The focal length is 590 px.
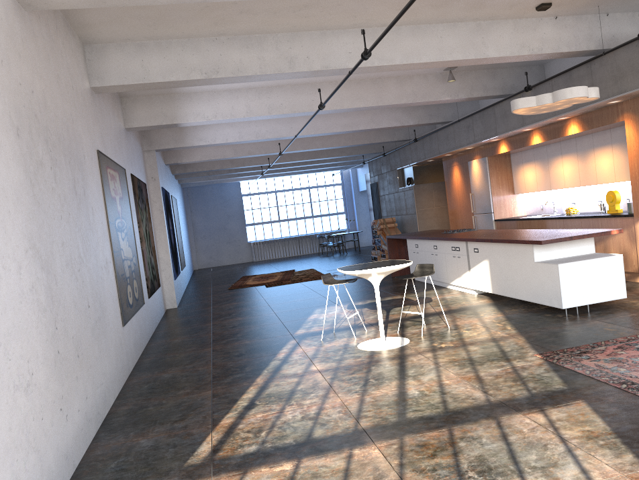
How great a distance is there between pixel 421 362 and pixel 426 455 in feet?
7.40

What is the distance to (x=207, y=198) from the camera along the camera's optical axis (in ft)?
85.5

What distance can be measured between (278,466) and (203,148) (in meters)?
13.0

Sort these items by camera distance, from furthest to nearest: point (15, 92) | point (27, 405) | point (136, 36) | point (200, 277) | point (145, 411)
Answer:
point (200, 277), point (136, 36), point (145, 411), point (15, 92), point (27, 405)

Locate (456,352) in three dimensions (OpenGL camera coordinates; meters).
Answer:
(1.44, -1.18, -6.17)

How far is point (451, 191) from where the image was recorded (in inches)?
600

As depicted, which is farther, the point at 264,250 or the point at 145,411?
the point at 264,250

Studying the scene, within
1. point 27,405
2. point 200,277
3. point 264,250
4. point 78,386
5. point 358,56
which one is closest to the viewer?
point 27,405

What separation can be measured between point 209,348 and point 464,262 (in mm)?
4410

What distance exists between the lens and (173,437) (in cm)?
473

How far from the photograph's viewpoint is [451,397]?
4.78 m

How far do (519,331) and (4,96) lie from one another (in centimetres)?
555

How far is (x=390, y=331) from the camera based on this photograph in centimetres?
766

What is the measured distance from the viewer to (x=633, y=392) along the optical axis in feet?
14.2

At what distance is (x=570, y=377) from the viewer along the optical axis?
488 cm

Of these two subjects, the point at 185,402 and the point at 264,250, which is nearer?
the point at 185,402

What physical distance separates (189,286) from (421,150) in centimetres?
805

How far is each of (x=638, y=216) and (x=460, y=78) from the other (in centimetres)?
424

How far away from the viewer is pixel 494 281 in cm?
885

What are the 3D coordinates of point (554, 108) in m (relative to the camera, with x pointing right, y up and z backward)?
(3.22, 1.80, -8.05)

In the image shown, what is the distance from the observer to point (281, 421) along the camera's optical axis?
478 centimetres

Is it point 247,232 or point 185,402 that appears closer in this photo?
point 185,402

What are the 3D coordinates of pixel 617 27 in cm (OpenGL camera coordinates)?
(431, 307, -849)
